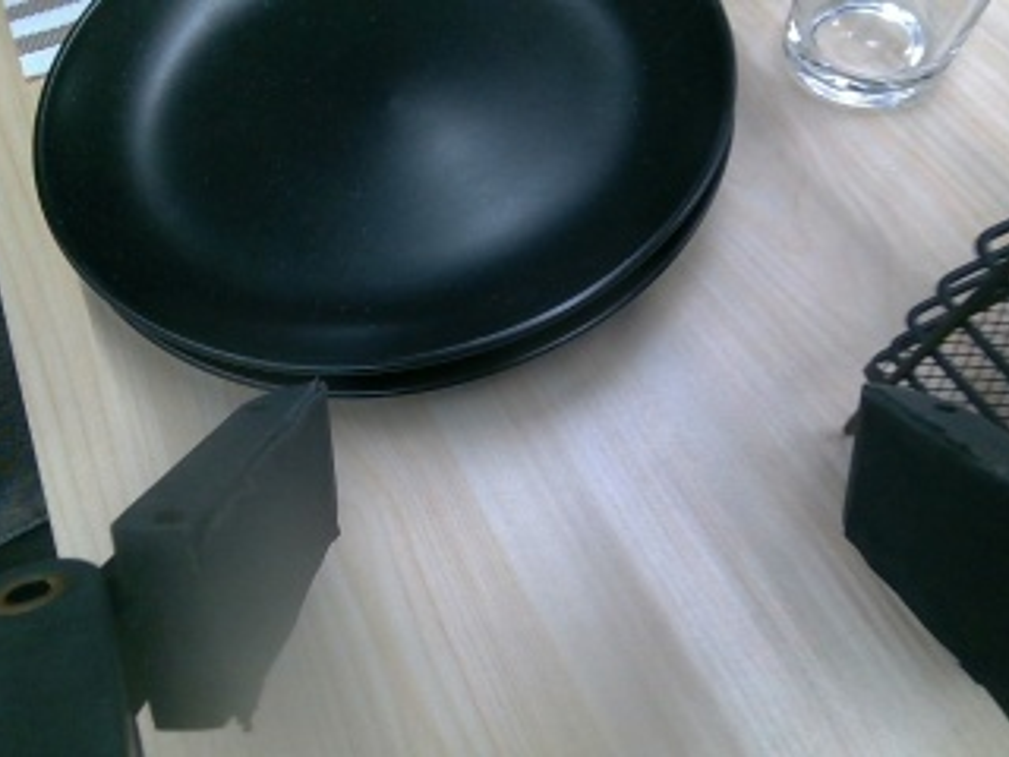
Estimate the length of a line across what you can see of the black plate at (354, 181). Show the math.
Real size ~ 19.0 cm
Opposite edges: (39, 186), (711, 186)
Apparent size = 711 - 39 = 672 px
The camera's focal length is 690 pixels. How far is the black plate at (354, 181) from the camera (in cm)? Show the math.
Distance from the camera = focal length * real size / apparent size = 690 * 19.0 / 672 = 19.5 cm
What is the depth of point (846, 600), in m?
0.169
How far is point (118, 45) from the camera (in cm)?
22.5
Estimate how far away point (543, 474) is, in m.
0.190
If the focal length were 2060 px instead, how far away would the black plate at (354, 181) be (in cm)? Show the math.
Distance from the camera = focal length * real size / apparent size = 2060 * 19.0 / 672 = 58.2 cm
